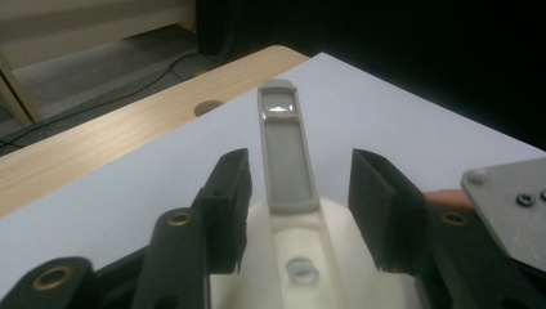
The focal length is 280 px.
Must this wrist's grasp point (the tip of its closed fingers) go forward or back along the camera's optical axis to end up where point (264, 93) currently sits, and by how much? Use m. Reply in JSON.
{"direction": "forward", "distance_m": 0.060}

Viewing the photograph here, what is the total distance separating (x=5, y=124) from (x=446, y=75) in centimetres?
165.8

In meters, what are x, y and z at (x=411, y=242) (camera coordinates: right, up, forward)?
(0.038, -0.024, 0.077)

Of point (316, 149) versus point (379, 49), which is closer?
point (316, 149)

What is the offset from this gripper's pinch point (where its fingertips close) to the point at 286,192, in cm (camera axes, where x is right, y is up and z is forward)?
(-0.3, -1.1, 2.6)

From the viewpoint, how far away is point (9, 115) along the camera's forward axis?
1.231 metres

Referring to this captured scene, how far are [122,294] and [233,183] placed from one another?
0.119 ft

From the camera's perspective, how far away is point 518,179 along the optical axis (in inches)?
3.83

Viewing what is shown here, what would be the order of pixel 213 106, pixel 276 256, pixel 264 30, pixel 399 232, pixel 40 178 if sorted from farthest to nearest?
pixel 264 30
pixel 213 106
pixel 40 178
pixel 276 256
pixel 399 232

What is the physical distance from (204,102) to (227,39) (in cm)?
112.4

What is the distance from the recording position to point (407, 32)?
2.248ft

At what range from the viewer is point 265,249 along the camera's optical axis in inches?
4.54

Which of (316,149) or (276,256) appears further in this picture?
(316,149)

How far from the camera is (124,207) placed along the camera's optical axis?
25.2cm

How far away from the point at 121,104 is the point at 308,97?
126.1cm

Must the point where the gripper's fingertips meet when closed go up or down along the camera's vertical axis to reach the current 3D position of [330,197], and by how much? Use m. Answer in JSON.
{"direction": "down", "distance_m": 0.036}

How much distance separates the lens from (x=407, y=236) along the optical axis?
0.076 m

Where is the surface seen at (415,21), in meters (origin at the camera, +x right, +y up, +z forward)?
(0.339, 0.319, 0.661)

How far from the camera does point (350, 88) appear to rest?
1.439ft

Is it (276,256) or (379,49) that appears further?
(379,49)

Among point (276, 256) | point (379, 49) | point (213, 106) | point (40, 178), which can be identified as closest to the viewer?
point (276, 256)

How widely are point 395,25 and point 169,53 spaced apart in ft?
4.741

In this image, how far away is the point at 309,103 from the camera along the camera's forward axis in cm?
39.7

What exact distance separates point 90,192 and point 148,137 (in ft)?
0.349

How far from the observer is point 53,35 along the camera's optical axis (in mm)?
1126

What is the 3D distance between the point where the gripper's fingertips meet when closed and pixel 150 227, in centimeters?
18.2

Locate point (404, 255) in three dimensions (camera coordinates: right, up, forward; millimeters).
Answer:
(37, -29, 79)
